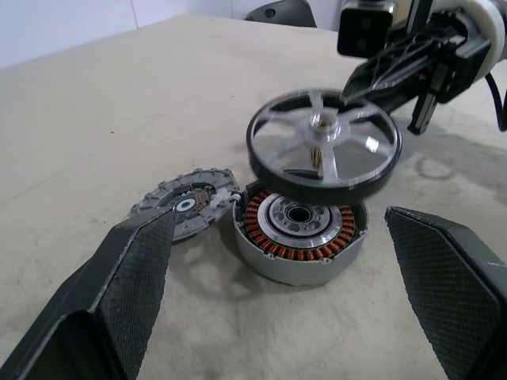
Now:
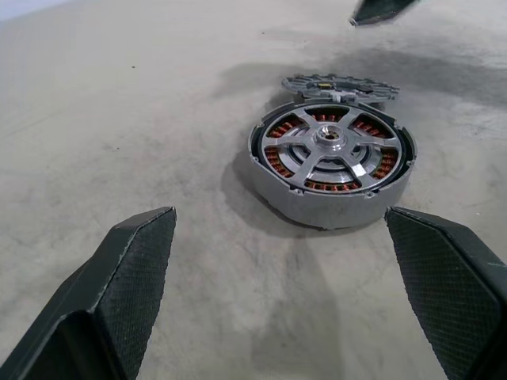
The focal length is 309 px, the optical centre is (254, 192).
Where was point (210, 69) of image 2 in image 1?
[185, 135]
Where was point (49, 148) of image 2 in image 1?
[35, 223]
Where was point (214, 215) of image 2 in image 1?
[198, 290]
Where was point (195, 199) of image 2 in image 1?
[180, 274]
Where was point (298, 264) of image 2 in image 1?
[274, 334]
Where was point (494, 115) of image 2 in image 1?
[431, 181]
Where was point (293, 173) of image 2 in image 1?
moved
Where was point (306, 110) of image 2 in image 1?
moved
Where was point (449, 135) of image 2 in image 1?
[396, 201]
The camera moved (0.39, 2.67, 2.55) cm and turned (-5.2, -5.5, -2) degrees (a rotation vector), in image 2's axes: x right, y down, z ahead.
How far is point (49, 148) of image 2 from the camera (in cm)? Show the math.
Same point in image 1: (35, 223)
Lens distortion: too large to triangulate
Depth ≈ 20.7 cm
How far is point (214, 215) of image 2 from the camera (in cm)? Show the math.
Same point in image 1: (198, 290)
Lens distortion: small
With the camera's turn undone = (198, 290) rotated by (5.2, 5.5, 2) degrees = (226, 257)
Disparity in y = 257 - 215 = 42 px
Pixels from centre = 257 - 192 = 65 px
Depth = (focal length * move down - pixels from centre * move ahead) / disparity = (309 * 2.67 - 65 * 2.55) / 42 = (825.03 - 165.75) / 42 = 659.28 / 42 = 15.7 cm
